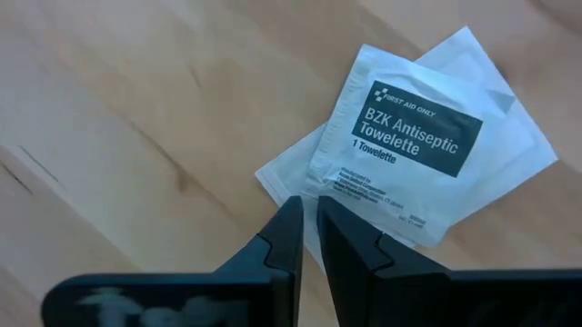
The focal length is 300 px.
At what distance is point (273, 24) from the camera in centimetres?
9.8

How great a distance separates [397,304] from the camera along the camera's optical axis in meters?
0.05

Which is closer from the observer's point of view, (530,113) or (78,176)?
(530,113)

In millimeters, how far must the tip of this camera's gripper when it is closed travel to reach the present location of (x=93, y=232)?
86

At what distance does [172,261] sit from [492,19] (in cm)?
13.4

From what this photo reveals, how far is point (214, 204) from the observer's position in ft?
0.35

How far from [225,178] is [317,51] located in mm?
53

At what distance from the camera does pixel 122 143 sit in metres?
0.11

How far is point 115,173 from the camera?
10.9 centimetres

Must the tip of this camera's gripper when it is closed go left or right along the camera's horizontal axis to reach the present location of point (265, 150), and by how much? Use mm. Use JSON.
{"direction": "left", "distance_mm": 19}

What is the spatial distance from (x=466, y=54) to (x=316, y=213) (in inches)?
2.69

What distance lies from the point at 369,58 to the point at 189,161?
2.75 inches

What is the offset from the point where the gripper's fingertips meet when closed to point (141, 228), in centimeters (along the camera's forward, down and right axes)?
(0.1, 0.6, -6.6)

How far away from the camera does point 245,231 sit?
10.5 centimetres

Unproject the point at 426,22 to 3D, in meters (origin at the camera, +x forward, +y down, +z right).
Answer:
(0.092, -0.044, 0.043)

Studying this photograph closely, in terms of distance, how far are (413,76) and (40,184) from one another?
0.460 feet

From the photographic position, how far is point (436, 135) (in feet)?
0.29

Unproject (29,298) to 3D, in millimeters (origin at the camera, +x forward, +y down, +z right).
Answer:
(118, 54, -104)

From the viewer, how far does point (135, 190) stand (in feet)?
0.36

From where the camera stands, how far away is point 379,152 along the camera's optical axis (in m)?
0.09

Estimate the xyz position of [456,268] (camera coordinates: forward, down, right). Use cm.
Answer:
(9.7, 3.5, 5.5)

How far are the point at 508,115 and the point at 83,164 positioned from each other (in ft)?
0.48

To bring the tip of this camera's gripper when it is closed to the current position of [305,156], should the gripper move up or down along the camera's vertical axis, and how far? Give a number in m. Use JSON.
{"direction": "up", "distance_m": 0.021}
